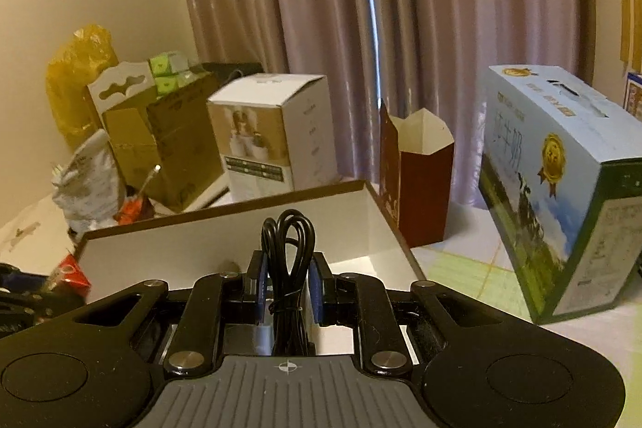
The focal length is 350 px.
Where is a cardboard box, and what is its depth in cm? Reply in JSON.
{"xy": [273, 130], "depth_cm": 44.9}
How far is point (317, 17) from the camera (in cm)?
132.6
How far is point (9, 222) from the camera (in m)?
1.23
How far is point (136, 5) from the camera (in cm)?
152.0
